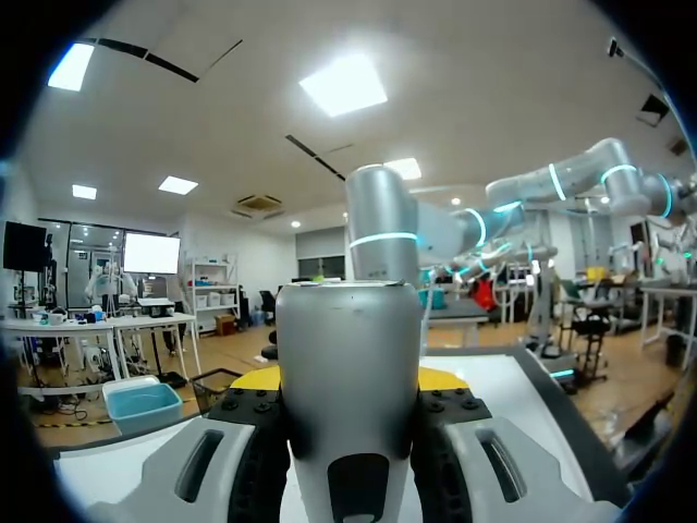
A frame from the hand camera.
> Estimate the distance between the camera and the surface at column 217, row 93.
About 1.31 meters
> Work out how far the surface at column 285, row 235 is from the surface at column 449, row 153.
About 4.79 meters
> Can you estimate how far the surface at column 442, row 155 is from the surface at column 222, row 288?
About 4.64 meters
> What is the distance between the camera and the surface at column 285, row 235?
About 6.16 meters
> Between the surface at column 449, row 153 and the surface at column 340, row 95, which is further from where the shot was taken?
The surface at column 449, row 153
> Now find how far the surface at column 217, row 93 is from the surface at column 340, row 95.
About 1.12 meters
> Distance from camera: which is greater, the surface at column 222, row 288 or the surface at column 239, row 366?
The surface at column 222, row 288
